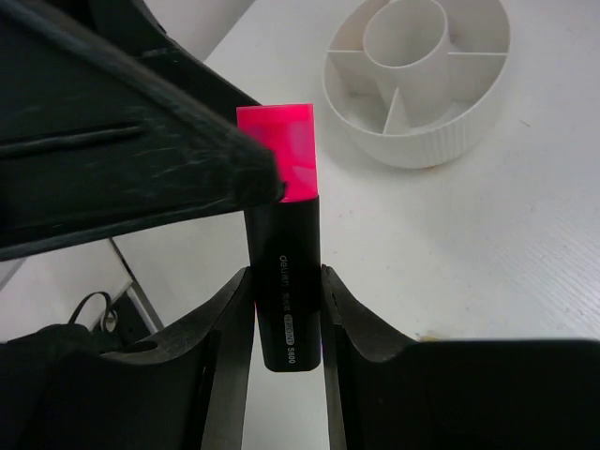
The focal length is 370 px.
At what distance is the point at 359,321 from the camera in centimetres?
8.9

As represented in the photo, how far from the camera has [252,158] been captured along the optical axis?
3.70 inches

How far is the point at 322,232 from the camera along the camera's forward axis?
1.290 feet

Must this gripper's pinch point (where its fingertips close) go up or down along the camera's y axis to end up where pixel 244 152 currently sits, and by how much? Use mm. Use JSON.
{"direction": "up", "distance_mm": 38}

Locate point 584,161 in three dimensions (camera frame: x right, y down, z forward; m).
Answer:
(0.240, -0.056, 0.310)

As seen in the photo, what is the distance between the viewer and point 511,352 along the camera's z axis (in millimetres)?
33

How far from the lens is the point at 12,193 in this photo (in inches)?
3.46

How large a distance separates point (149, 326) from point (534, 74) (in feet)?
1.643

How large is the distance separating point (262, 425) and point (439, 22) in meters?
0.392

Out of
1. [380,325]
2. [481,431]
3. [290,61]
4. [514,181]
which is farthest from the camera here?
[290,61]

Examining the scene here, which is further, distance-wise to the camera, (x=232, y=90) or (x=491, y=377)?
(x=232, y=90)

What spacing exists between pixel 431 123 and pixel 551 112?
0.371 ft

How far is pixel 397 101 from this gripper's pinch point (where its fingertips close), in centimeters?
21.1

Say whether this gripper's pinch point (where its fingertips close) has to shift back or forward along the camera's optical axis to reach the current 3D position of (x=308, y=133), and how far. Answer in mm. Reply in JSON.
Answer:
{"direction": "back", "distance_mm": 27}

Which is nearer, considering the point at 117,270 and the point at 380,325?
the point at 380,325

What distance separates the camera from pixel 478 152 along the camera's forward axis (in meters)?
0.347

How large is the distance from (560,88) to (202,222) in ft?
1.309

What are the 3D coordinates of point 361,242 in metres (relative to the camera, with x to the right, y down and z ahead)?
(0.060, 0.015, 0.374)

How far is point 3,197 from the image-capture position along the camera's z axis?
0.088m

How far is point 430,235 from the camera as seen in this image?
348 mm

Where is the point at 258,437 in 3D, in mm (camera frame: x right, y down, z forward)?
(-44, 212, 370)

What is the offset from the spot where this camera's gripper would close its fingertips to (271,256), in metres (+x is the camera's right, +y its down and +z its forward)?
(-0.006, -0.009, -0.016)

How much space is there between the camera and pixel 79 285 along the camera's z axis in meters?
0.527

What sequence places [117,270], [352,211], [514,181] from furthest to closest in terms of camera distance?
[117,270] → [352,211] → [514,181]

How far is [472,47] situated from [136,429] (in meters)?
0.343

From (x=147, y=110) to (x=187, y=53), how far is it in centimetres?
8.6

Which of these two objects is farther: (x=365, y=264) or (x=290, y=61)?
(x=290, y=61)
